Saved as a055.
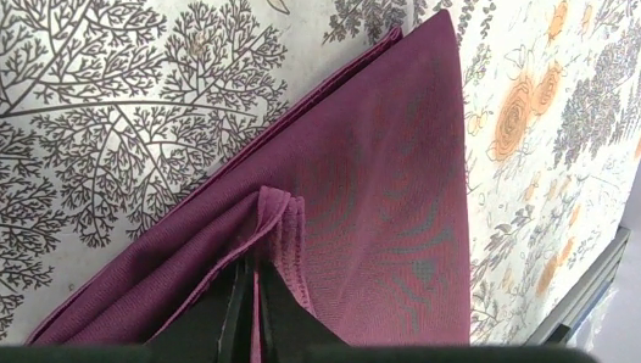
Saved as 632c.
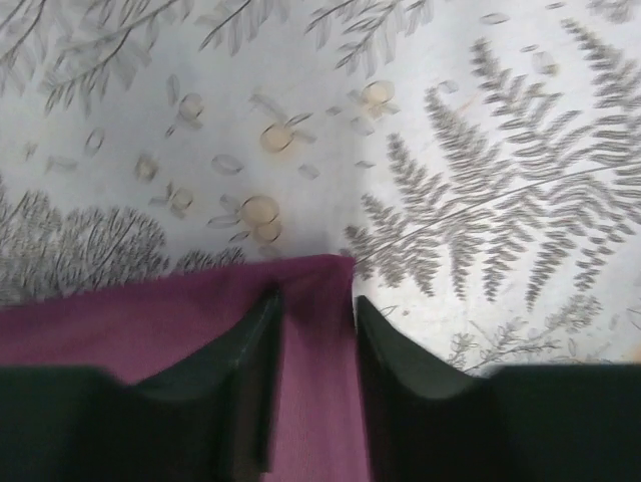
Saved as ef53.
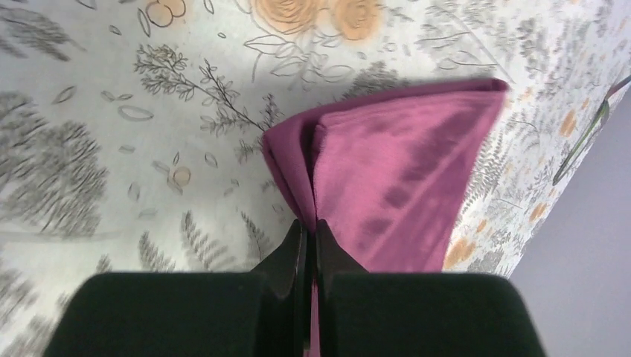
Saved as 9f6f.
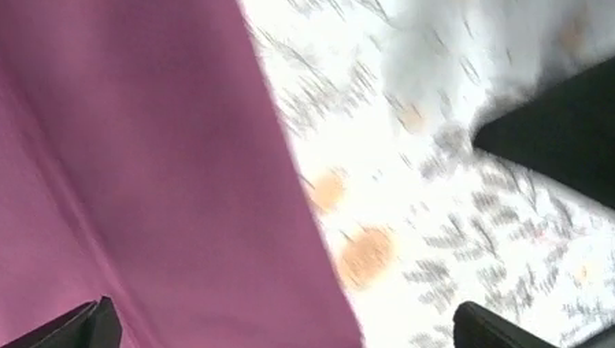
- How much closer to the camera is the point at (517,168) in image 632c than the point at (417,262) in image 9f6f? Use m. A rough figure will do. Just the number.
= 0.13
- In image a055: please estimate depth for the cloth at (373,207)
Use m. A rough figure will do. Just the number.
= 0.19
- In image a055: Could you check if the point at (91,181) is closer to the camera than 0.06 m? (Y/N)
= N
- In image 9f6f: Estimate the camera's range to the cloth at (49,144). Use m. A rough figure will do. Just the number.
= 0.20
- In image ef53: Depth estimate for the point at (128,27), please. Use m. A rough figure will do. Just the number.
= 0.11
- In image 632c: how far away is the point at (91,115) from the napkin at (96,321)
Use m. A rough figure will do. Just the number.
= 0.07
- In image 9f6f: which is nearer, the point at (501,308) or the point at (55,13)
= point at (55,13)
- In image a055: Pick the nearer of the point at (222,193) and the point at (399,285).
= point at (222,193)
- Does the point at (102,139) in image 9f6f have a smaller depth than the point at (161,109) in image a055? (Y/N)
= N
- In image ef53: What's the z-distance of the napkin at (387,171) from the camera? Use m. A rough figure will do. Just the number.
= 0.22
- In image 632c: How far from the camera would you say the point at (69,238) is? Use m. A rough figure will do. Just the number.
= 0.14
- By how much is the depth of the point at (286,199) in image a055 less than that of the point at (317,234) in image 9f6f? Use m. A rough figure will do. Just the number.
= 0.11
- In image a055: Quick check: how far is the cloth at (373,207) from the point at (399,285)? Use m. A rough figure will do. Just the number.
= 0.05
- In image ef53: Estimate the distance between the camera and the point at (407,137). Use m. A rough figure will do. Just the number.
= 0.22
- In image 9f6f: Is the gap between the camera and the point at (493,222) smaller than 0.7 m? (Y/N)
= Y
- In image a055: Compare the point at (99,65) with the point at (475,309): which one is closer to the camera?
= point at (99,65)
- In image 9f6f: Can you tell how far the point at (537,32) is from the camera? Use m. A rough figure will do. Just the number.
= 0.28
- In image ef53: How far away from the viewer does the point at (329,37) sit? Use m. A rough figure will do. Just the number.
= 0.15
